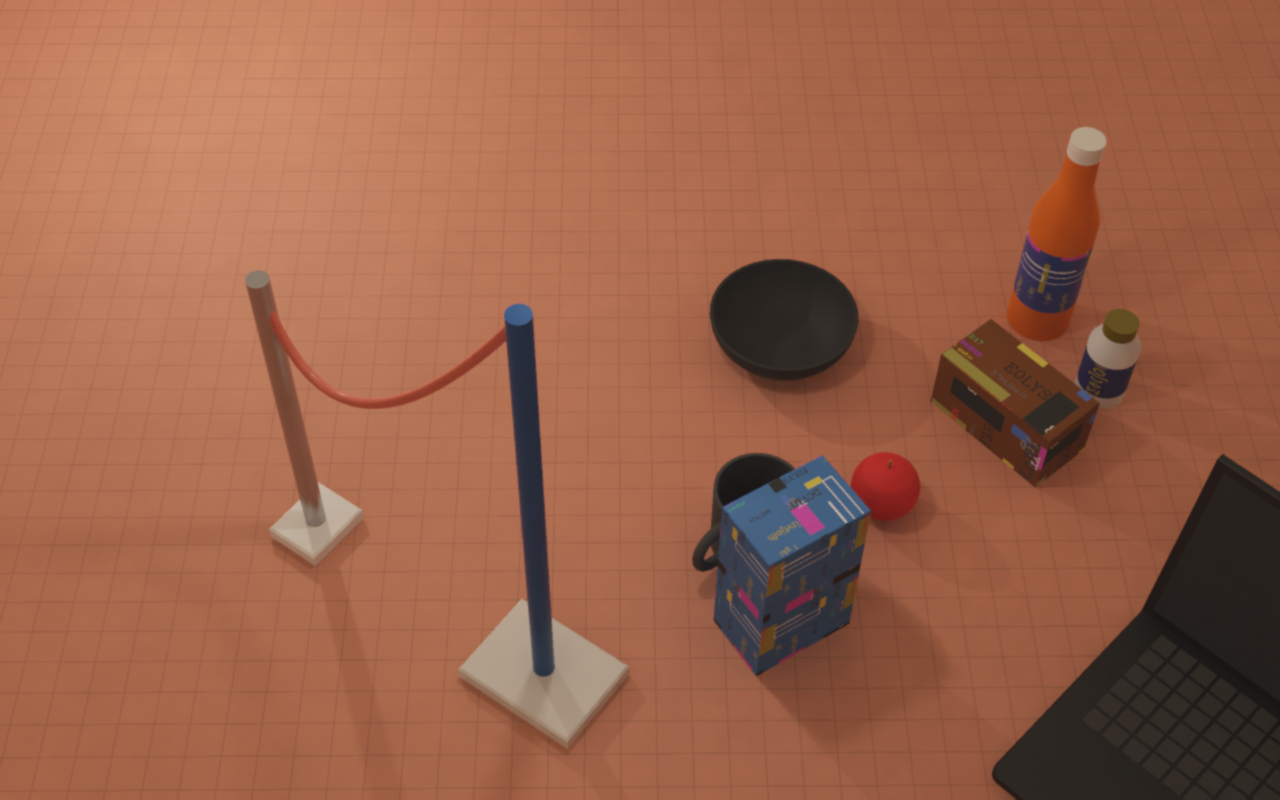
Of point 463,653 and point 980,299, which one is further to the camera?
point 980,299

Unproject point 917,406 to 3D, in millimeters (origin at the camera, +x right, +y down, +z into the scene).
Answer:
(255, 6, 1594)

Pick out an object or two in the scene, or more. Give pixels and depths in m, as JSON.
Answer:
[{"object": "box", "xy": [1013, 402], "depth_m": 1.509}, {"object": "bowl", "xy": [783, 318], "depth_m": 1.654}]

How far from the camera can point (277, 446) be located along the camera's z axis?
156.0 centimetres

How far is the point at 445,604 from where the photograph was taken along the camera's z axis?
1458mm

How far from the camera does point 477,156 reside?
1795mm

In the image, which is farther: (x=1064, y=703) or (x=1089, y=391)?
(x=1089, y=391)

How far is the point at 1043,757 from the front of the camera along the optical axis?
136.0cm

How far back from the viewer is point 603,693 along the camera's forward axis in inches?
54.69

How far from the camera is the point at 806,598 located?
1364 mm

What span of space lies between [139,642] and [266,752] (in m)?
0.155

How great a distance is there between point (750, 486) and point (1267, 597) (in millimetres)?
428

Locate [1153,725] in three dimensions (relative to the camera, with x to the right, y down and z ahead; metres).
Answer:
(0.408, 0.259, 1.378)

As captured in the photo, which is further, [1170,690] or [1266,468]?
[1266,468]

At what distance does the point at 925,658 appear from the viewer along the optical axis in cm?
142.9

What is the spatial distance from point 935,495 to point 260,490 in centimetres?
59.6

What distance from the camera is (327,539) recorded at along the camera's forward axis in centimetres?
148.0

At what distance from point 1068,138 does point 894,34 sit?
23.6cm
